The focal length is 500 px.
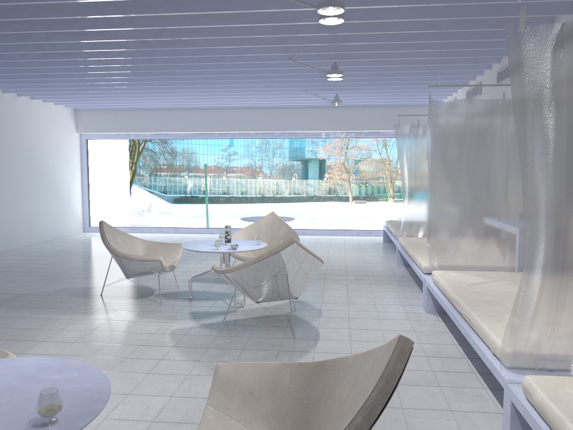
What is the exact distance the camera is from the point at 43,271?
6.16 meters

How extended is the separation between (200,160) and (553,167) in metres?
9.94

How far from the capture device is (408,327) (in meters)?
3.96

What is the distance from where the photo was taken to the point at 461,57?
208 inches

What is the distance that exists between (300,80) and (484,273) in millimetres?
3903

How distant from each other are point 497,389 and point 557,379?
88 centimetres

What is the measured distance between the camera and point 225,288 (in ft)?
17.3

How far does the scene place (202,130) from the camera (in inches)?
377

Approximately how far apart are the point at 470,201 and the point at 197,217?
26.8 ft

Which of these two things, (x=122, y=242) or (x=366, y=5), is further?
(x=122, y=242)

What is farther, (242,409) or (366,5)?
(366,5)

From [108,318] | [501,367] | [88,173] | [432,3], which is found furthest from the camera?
[88,173]

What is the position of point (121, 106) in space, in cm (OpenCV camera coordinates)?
(-310, -205, 933)

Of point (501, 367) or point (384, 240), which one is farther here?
point (384, 240)

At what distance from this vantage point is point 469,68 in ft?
19.5

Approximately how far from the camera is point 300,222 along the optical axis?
11330 millimetres

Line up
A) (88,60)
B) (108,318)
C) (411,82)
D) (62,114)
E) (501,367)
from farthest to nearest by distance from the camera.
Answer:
1. (62,114)
2. (411,82)
3. (88,60)
4. (108,318)
5. (501,367)

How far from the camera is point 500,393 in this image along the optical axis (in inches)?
109

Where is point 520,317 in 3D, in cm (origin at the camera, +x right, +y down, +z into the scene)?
(105, 46, 222)

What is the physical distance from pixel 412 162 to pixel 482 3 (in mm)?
3002

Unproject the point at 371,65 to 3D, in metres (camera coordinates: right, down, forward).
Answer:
(0.98, -1.72, 5.73)

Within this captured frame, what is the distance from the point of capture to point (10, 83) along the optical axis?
6.96 m

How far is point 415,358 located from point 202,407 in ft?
4.84
